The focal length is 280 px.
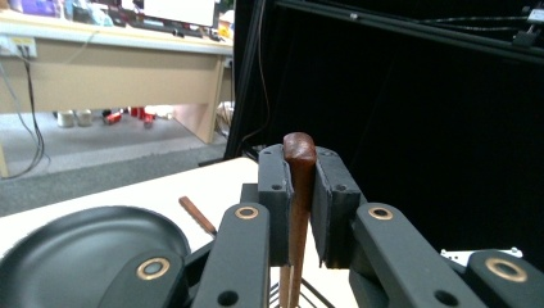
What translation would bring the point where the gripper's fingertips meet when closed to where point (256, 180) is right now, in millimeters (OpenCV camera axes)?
(-46, 51, 517)

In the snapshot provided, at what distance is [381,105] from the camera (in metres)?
1.161

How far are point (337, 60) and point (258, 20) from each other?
1.483ft

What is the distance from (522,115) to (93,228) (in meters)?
1.184

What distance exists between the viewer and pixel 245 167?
2.206 feet

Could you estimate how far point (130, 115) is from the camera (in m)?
2.327

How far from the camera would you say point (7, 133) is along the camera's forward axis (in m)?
1.674

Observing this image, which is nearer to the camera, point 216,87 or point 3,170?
point 3,170

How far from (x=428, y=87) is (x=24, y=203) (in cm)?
180.0

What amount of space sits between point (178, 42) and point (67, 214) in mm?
1481

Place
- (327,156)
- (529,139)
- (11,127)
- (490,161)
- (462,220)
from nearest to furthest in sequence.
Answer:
(327,156) < (529,139) < (490,161) < (462,220) < (11,127)

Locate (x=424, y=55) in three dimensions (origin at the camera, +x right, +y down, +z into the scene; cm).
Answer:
(56.4, -36.6, 102.7)

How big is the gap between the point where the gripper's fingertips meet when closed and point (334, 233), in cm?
3.9

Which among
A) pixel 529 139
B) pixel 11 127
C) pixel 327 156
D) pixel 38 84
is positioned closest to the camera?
pixel 327 156

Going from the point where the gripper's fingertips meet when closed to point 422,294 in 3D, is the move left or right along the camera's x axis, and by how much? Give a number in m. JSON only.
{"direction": "right", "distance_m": 0.016}

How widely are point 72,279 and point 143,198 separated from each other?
0.180m

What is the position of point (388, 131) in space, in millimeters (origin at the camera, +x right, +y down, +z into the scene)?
(484, -95, 1159)

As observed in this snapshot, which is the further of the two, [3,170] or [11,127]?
[11,127]

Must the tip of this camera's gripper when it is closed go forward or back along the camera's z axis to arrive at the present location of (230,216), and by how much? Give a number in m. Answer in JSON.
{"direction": "back", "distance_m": 0.046}

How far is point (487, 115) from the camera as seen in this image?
936mm

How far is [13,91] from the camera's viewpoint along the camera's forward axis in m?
1.251

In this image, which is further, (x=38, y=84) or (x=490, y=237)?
(x=38, y=84)

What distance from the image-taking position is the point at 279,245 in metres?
0.079

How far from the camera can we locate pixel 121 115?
225.5cm

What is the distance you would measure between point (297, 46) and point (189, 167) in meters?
1.009

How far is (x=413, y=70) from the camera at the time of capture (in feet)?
3.473

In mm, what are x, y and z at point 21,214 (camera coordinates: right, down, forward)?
(-371, 90, 409)
